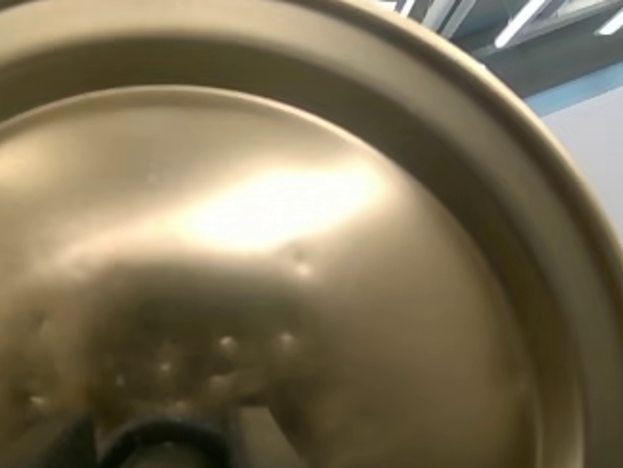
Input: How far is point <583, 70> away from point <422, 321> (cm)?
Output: approximately 611.0 centimetres
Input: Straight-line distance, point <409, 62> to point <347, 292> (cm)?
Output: approximately 4.5 centimetres
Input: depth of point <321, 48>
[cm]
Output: approximately 14.2 centimetres
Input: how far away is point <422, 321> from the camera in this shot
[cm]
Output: approximately 14.8 centimetres
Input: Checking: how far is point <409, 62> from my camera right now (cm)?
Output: approximately 14.3 centimetres
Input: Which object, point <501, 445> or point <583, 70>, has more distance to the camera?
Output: point <583, 70>
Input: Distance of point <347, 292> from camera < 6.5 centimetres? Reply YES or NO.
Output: NO
